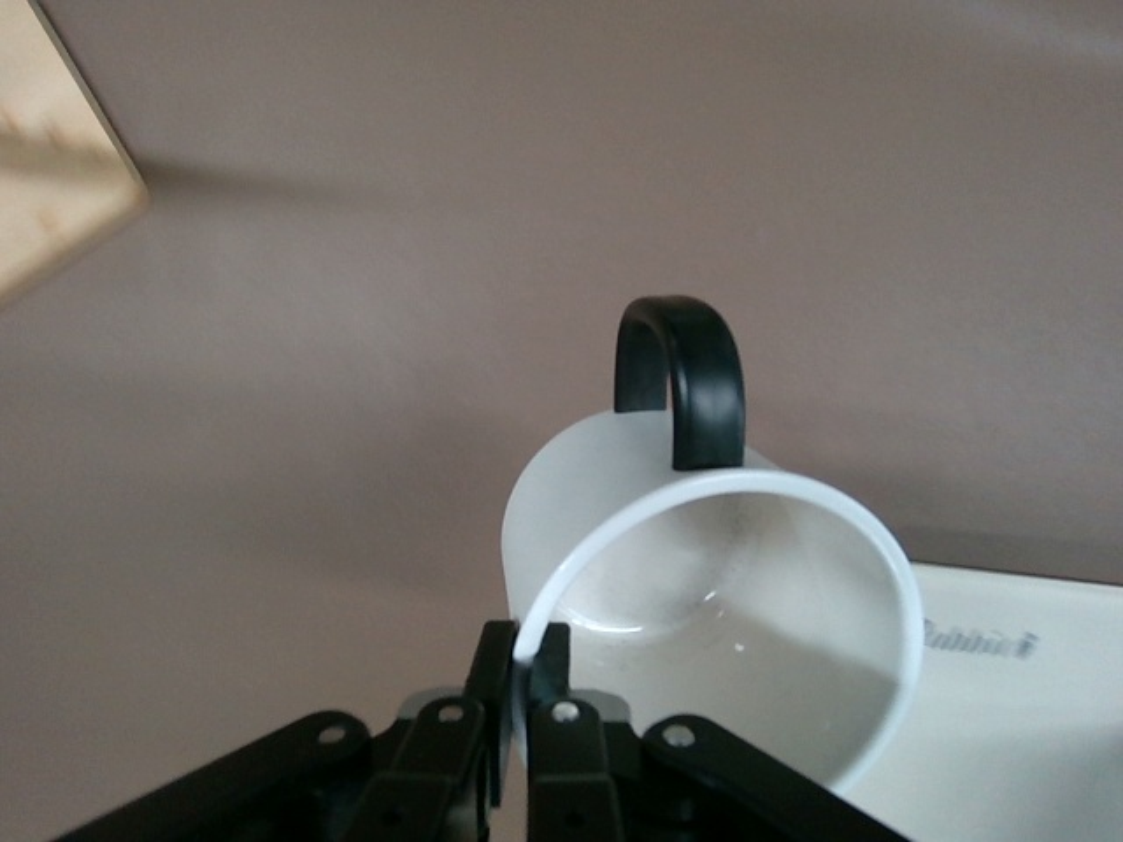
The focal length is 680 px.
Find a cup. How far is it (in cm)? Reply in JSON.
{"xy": [723, 586], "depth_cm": 21.1}
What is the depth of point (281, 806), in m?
0.10
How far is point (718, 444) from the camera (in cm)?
14.0
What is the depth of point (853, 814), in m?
0.09
